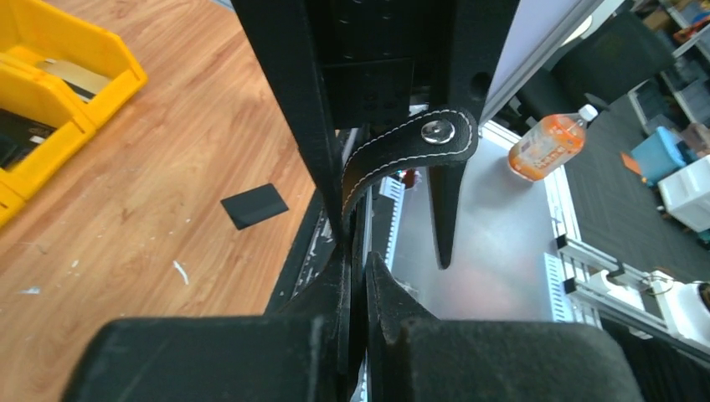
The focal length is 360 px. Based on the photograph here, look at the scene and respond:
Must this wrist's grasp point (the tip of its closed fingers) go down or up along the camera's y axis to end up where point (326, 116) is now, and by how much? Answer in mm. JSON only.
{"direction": "up", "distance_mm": 51}

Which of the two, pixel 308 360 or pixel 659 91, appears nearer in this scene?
pixel 308 360

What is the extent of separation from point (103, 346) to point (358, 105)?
13.7 centimetres

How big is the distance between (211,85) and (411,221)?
1.366ft

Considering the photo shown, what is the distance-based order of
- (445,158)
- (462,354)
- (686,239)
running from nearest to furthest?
(462,354), (445,158), (686,239)

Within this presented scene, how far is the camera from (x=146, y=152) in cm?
49.6

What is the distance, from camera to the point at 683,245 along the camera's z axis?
3.02 metres

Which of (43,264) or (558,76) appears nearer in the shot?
(43,264)

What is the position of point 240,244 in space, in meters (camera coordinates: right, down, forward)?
(-0.162, 0.053, 0.483)

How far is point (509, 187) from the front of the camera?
82.7 centimetres

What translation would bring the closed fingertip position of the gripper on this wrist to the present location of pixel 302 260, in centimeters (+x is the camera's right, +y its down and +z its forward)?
(-8.2, 6.1, 36.1)

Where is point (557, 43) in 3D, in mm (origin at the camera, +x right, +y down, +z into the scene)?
(404, -332, 739)

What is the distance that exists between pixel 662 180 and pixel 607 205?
96.7 centimetres

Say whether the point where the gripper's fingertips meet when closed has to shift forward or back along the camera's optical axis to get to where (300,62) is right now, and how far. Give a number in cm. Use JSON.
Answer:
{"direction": "back", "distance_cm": 3.4}

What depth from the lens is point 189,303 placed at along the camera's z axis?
41.7 cm

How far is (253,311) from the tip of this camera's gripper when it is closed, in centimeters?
34.2

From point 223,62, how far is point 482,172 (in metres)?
0.58

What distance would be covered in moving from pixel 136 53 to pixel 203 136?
19.1 centimetres

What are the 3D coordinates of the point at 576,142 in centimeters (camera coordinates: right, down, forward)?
(45.9, -13.2, 76.6)

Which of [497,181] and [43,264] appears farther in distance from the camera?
[497,181]

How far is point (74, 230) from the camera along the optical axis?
407mm

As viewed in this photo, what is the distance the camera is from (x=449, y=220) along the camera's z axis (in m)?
0.15

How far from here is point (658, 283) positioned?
31.15 inches

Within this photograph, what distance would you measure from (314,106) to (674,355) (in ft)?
3.25

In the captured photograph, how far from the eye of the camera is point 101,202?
0.43 metres

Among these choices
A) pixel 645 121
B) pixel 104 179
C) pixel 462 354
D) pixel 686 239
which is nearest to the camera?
pixel 462 354

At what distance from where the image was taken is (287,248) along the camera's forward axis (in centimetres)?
50.9
